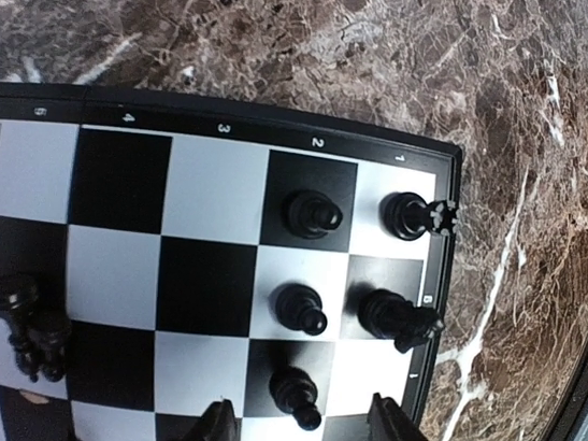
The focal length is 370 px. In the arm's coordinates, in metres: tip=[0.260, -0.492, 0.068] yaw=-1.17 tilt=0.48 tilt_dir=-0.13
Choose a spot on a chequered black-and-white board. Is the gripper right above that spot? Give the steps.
Chequered black-and-white board: pixel (148, 232)
Going straight down, the gripper lands at: (282, 379)
Gap right in the image ≈ -0.041 m
Gap up in the image ≈ 0.051 m
Image right, in the arm's axes = (cos(yaw), sin(yaw)) = (cos(-1.17), sin(-1.17)) = (0.390, -0.921)
Image up, in the arm's axes = (-sin(yaw), cos(yaw)) = (0.921, 0.390)
Move = gap right · image right + gap up · image up = -0.041 · (0.390, -0.921) + 0.051 · (0.921, 0.390) = (0.031, 0.058) m
New position = tip + move = (0.260, -0.492) + (0.031, 0.058) = (0.291, -0.434) m
Length of the move = √(0.031² + 0.058²) = 0.066 m
Lined up (within 0.02 m)? 0.066 ≥ 0.02, so no
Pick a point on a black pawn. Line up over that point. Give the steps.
Black pawn: pixel (292, 386)
Going straight down, the gripper lands at: (282, 379)
Gap right in the image ≈ 0.003 m
Gap up in the image ≈ -0.002 m
Image right, in the arm's axes = (cos(yaw), sin(yaw)) = (cos(-1.17), sin(-1.17)) = (0.390, -0.921)
Image up, in the arm's axes = (-sin(yaw), cos(yaw)) = (0.921, 0.390)
Move = gap right · image right + gap up · image up = 0.003 · (0.390, -0.921) + (-0.002) · (0.921, 0.390) = (-0.001, -0.004) m
New position = tip + move = (0.260, -0.492) + (-0.001, -0.004) = (0.259, -0.496) m
Length of the move = √((-0.001)² + (-0.004)²) = 0.004 m
Lined up before the move (within 0.02 m)? 0.004 < 0.02, so yes
